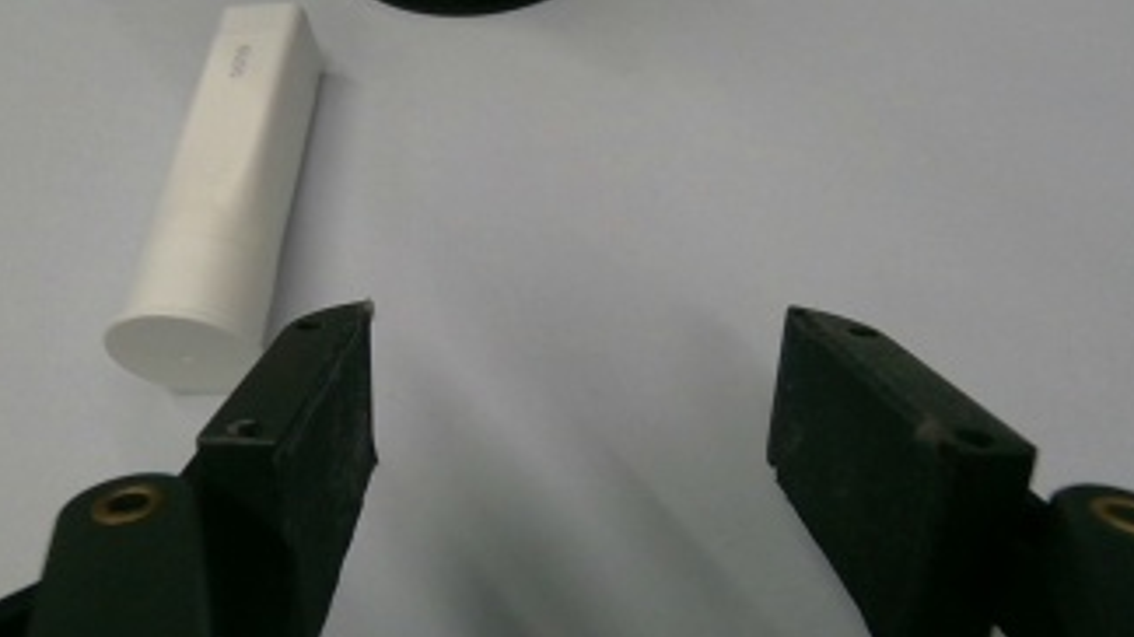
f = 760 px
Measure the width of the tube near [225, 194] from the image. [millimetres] 23 millimetres.
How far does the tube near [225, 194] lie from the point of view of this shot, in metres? 0.141 metres.
